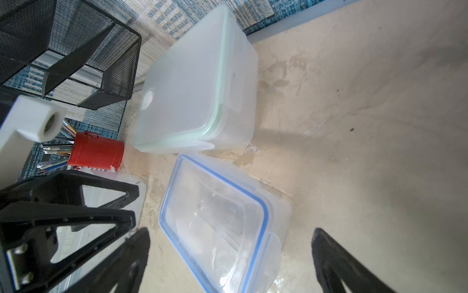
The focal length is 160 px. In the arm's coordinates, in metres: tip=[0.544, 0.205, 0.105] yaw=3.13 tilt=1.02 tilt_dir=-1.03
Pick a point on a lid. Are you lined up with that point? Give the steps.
Lid: at (218, 243)
Going straight down, the gripper lands at: (258, 234)
Gap right in the picture ≈ -0.042 m
Gap up in the picture ≈ -0.010 m
Picture right, in the arm's axes = (cos(yaw), sin(yaw)) = (cos(3.13), sin(3.13)) = (-1.000, 0.012)
Picture up, in the arm's axes = (-sin(yaw), cos(yaw)) = (-0.012, -1.000)
Move = gap right × picture right + gap up × picture up = -0.042 × (-1.000, 0.012) + (-0.010) × (-0.012, -1.000) = (0.042, 0.009) m
Goal = tip + move = (0.544, 0.205) + (0.042, 0.009) = (0.586, 0.214) m
Distance to move = √(0.042² + 0.009²) = 0.043 m
Lined up (within 0.02 m)? 0.043 ≥ 0.02, so no
